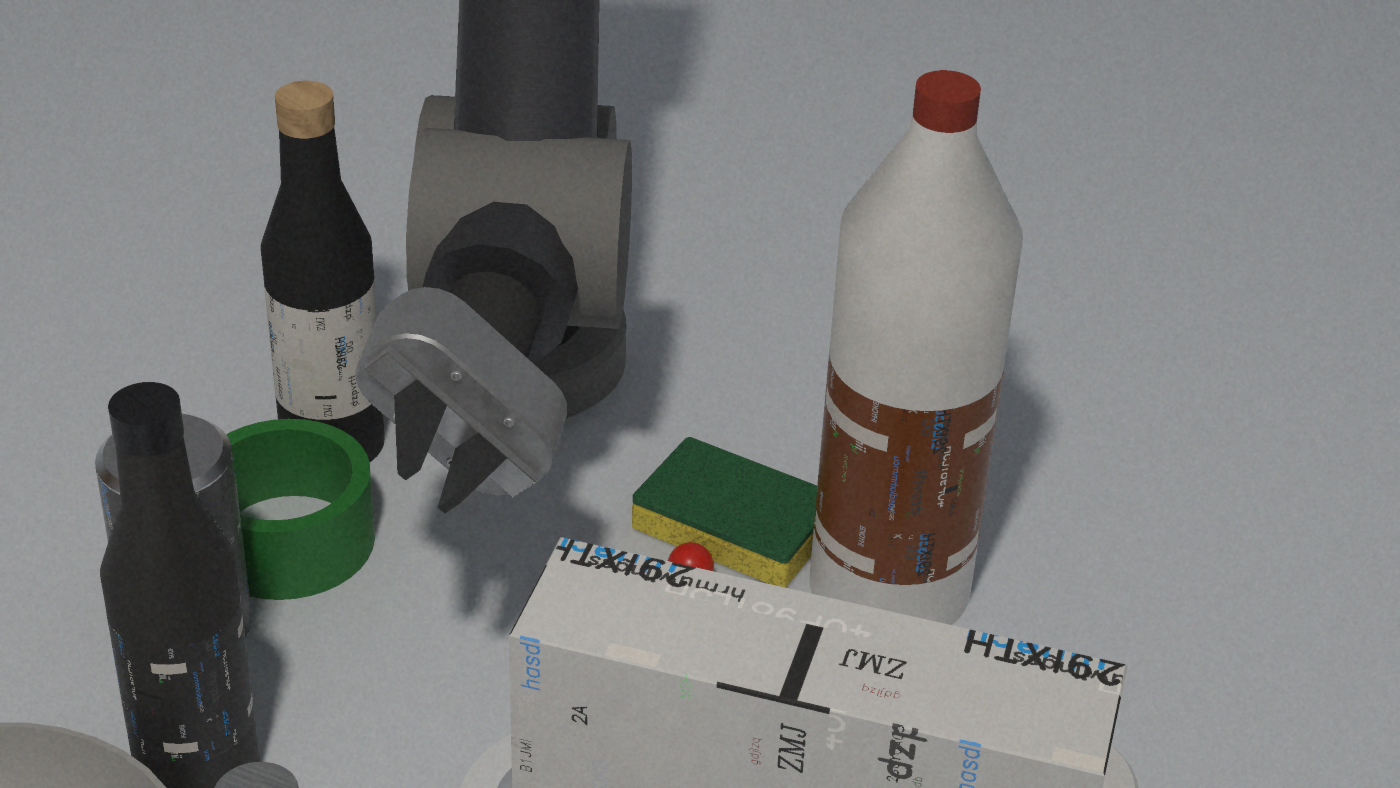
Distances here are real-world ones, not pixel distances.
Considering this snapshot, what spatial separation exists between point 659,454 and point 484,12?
0.927 ft

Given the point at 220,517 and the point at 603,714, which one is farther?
the point at 220,517

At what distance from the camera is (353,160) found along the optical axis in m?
1.550

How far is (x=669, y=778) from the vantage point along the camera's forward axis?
773 mm

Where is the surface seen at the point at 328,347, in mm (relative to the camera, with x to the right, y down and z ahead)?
(-203, -25, 1230)

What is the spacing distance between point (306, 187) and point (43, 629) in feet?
0.883

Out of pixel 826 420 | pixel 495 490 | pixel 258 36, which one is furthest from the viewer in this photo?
pixel 258 36

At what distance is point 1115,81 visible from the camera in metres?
1.674

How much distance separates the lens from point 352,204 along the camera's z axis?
1.210 metres

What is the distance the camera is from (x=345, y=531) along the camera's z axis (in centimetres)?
119.5

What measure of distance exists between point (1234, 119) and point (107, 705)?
922 millimetres

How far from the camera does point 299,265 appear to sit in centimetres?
119.9

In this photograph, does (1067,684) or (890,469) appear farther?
(890,469)

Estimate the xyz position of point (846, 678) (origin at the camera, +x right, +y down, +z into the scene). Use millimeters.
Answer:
(48, 94, 743)

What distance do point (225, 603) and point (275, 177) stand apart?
574 millimetres

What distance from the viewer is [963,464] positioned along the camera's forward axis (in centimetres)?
112.9

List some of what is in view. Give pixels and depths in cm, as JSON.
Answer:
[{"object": "sponge", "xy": [729, 510], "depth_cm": 123.3}]

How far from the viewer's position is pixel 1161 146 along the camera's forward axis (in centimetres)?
160.2
